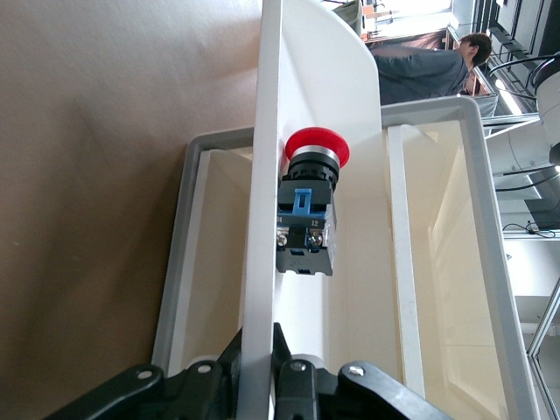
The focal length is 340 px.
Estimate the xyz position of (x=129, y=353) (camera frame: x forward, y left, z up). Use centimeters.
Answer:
(27.5, 12.5, -11.4)

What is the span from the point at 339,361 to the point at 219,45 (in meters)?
0.41

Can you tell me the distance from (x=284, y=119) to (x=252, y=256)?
13.2 centimetres

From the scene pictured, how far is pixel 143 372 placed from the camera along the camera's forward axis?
11.3 cm

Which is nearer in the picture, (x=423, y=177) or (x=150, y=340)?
(x=150, y=340)

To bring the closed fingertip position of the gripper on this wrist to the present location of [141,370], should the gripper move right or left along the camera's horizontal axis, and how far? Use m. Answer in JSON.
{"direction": "left", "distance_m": 0.037}

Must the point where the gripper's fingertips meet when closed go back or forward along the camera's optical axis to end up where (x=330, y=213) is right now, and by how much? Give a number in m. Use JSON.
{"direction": "forward", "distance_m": 0.019}

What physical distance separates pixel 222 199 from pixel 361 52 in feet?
0.64

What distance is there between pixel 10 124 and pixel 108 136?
0.240 feet

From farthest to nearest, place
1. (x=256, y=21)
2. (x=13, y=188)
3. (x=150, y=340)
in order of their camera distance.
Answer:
(x=256, y=21)
(x=150, y=340)
(x=13, y=188)

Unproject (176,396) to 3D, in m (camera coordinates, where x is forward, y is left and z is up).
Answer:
(0.098, 0.031, -0.053)

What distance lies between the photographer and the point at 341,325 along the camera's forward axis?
1.038 ft

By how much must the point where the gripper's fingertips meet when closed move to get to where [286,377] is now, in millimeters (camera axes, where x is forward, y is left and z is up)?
(-54, -12, 9)

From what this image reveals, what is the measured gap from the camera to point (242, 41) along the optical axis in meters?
0.53

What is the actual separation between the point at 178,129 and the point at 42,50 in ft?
0.49

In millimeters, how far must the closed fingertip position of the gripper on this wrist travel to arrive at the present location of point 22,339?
144

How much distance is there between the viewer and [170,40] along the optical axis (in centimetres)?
34.6

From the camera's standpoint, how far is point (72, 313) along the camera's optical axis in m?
0.23

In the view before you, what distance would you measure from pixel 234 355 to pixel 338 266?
224 millimetres

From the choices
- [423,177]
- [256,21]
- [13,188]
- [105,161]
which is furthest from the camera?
[256,21]

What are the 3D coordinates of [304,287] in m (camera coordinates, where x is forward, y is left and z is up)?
(0.255, -0.017, -0.055)

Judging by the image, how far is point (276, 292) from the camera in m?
0.21

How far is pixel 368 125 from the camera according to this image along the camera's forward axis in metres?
0.31

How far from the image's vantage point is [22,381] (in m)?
0.19

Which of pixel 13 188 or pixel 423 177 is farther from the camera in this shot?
pixel 423 177

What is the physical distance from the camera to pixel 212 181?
14.14 inches

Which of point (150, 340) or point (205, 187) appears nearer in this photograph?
point (150, 340)
